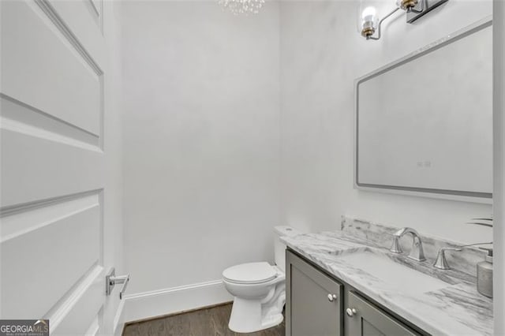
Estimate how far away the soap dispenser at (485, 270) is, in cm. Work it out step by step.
Opposite edges: (487, 249), (487, 297)
Physical size ≈ 16.3 cm
Apparent size = 297 - 249 = 48 px
Focal length ≈ 260 px
Depth = focal length · physical size / apparent size = 260 · 16.3 / 48 = 88.3 cm
